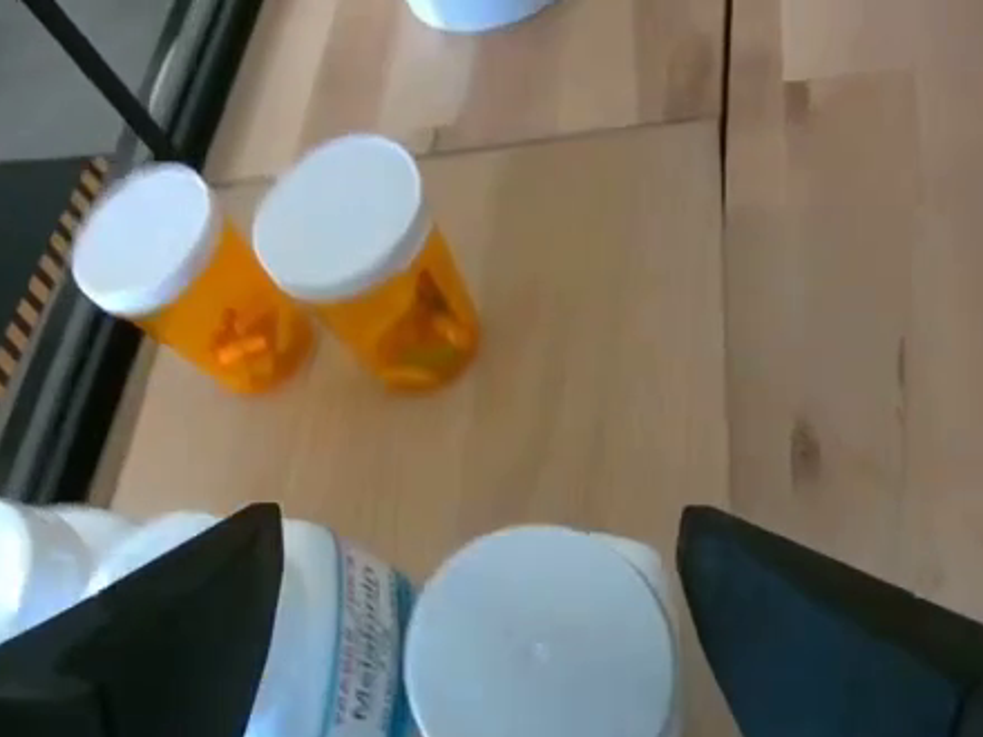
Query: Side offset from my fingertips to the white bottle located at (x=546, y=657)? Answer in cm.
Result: 0.8 centimetres right
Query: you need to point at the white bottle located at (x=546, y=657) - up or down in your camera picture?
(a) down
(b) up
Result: (a)
